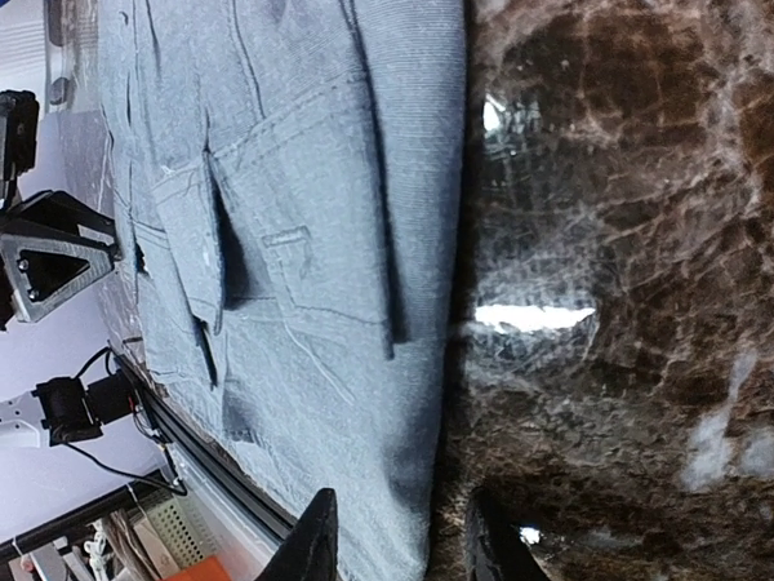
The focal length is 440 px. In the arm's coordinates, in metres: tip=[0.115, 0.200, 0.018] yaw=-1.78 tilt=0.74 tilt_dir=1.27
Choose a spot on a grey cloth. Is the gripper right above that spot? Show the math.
Grey cloth: at (285, 107)
Where the gripper would land: (413, 497)
Error right in the image ≈ -0.032 m
Error up in the image ≈ 0.085 m
Image right, in the arm's axes = (cos(yaw), sin(yaw)) = (cos(-1.78), sin(-1.78)) = (-0.208, -0.978)
Image up, in the arm's axes = (-sin(yaw), cos(yaw)) = (0.978, -0.208)
Move = error right × image right + error up × image up = -0.032 × (-0.208, -0.978) + 0.085 × (0.978, -0.208) = (0.090, 0.014) m
Goal = tip + move = (0.115, 0.200) + (0.090, 0.014) = (0.205, 0.214) m
Distance to move = √(0.090² + 0.014²) = 0.091 m
Lined up (within 0.02 m)? 0.091 ≥ 0.02, so no
